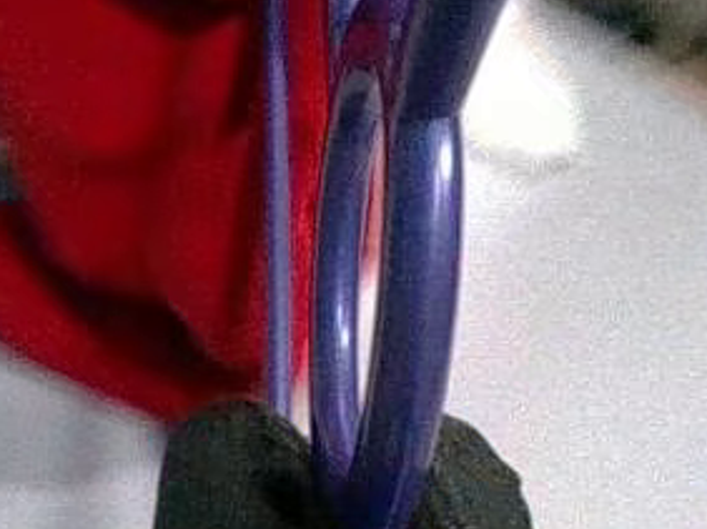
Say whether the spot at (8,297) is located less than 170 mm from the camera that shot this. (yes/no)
No.
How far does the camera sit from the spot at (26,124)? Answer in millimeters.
209 mm from the camera.
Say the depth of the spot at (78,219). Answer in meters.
Estimated at 0.223 m.
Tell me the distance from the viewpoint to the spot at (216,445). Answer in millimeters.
Around 78 mm.
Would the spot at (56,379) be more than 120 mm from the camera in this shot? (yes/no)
Yes.
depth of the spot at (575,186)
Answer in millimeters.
It's about 533 mm away.
